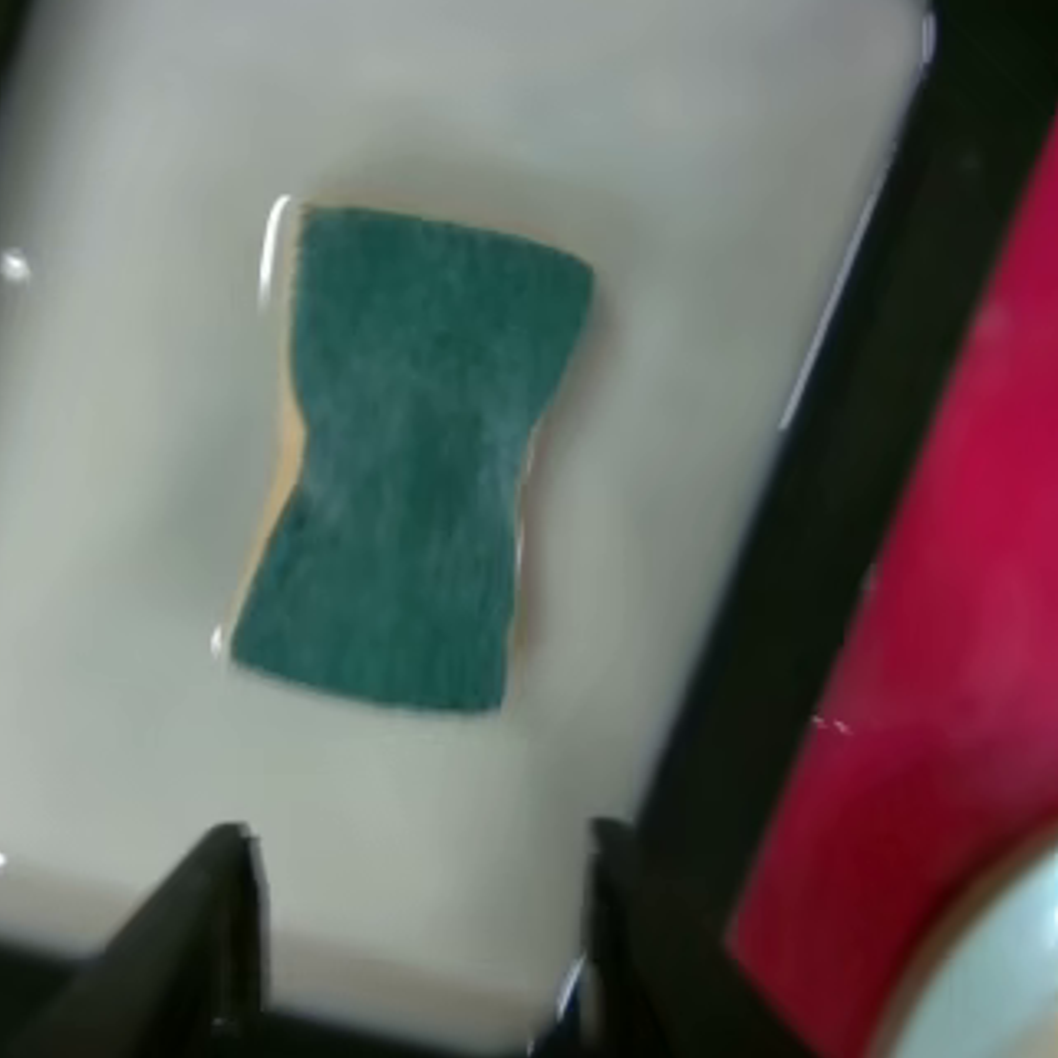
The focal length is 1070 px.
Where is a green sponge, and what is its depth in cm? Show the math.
Pixel: (440, 311)
Edges: (355, 696), (450, 224)
Span in pixels = sqrt((450 - 355)**2 + (696 - 224)**2) = 481 px
Real span ~ 8.7 cm
Distance = focal length * real span / span in pixels = 1070 * 8.7 / 481 = 19.4 cm
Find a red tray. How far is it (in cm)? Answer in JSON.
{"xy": [1056, 680], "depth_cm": 24.1}
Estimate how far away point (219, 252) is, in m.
0.210
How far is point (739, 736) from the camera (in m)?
0.214
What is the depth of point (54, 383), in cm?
21.2
